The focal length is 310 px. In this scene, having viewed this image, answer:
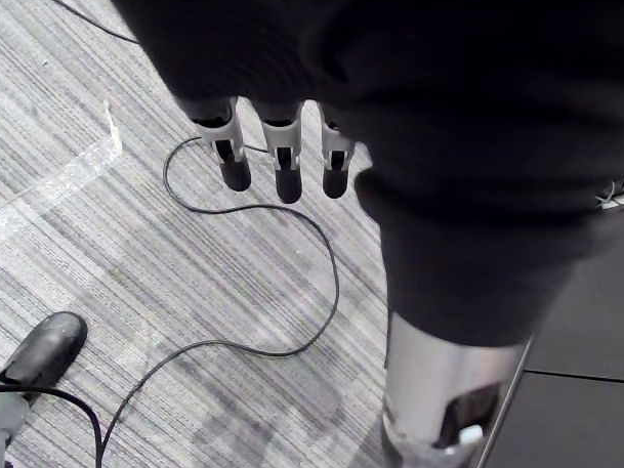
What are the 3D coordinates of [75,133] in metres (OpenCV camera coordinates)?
(-0.423, -0.179, 0.577)

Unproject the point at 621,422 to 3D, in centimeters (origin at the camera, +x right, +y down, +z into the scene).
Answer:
(36.5, 22.2, 33.6)

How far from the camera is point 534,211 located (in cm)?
4.0

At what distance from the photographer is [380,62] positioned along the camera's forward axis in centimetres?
4.1

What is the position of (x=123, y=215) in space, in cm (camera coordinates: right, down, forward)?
(-33.9, -3.2, 57.5)

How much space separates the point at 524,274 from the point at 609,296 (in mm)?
623

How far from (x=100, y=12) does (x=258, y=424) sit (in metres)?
0.866

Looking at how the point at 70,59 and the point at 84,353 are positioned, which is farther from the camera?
the point at 70,59

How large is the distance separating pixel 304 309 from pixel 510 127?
65.0cm

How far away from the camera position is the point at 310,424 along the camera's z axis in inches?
23.84

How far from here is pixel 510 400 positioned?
46.2cm

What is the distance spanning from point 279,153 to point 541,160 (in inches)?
5.44

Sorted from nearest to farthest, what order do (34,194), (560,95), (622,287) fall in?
(560,95), (622,287), (34,194)

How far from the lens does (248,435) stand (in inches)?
22.08

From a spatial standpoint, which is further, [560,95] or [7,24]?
[7,24]

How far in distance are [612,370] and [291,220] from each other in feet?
1.918

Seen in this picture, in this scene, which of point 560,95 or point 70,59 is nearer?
point 560,95

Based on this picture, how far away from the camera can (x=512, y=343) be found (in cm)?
4.8

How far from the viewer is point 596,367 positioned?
40.5cm

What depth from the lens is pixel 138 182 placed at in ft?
1.957

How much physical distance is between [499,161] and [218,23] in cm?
4.5

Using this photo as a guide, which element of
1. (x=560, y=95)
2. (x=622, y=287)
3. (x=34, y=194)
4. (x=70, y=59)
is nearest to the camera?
(x=560, y=95)

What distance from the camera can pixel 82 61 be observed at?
2.004 feet
